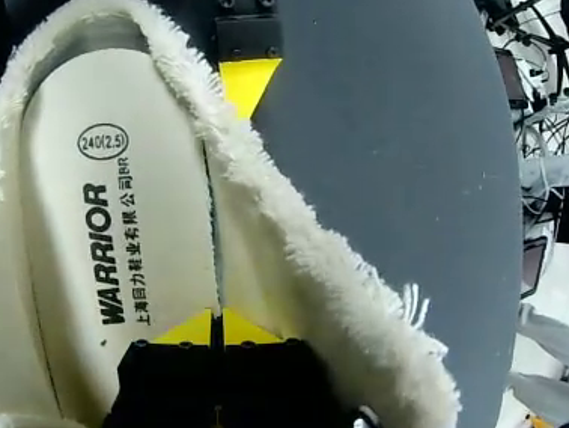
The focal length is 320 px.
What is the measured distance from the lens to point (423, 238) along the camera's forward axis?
0.501 ft

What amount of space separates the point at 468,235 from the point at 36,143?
207 mm

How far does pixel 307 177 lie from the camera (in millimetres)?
134

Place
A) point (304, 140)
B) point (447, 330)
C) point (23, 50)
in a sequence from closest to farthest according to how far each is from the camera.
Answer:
point (23, 50)
point (304, 140)
point (447, 330)

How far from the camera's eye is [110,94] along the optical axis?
0.267ft

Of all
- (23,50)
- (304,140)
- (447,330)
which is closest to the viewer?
(23,50)

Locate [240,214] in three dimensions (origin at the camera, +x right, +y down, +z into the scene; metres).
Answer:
(-0.013, 0.000, 0.092)

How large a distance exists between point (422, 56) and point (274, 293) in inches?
5.87

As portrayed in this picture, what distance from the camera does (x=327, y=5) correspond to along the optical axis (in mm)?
135

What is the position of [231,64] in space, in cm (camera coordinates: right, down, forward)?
(-1.5, -4.7, 9.0)

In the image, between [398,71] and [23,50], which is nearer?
[23,50]

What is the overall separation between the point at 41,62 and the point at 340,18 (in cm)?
13.5

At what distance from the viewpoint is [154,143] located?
0.089 m

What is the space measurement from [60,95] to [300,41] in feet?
0.344

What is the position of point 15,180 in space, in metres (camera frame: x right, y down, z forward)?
(-0.078, -0.009, 0.068)

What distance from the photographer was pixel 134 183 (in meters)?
0.089

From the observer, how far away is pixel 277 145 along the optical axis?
5.12 inches

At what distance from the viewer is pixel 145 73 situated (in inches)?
3.29

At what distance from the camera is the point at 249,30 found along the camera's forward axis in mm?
85

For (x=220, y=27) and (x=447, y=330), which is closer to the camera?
(x=220, y=27)

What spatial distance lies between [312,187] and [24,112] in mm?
113

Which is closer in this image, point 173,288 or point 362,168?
point 173,288

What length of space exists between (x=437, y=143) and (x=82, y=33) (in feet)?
0.548
